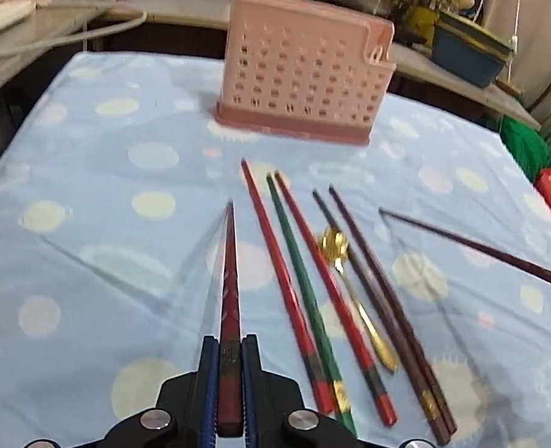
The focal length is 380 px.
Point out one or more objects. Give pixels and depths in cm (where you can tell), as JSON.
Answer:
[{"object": "dark red chopstick", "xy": [229, 274]}, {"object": "green chopstick", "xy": [309, 298], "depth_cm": 25.6}, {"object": "gold spoon", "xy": [337, 243], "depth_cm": 29.1}, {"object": "pink perforated holder", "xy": [303, 78], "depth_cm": 37.6}]

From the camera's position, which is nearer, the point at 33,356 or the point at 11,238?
the point at 33,356

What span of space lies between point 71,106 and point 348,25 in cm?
31.9

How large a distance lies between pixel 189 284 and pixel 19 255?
0.127 meters

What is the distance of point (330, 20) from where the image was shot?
0.332m

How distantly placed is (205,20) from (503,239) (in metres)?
0.624

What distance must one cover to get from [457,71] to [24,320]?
98.8 centimetres

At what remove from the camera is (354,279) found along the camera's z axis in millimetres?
283

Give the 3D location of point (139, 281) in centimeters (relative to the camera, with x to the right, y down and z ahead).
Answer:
(-8.9, 3.7, 23.4)

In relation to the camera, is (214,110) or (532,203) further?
(532,203)

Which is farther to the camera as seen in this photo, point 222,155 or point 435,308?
point 222,155

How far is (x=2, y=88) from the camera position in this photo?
0.484 m

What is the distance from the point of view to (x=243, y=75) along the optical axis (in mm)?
374

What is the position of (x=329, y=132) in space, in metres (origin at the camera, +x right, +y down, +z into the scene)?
(0.063, -0.106, 0.428)

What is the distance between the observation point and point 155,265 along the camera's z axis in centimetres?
24.7

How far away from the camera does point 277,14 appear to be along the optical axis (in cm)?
32.6

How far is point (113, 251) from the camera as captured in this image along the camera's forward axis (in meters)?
0.246

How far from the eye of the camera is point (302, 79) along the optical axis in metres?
0.377
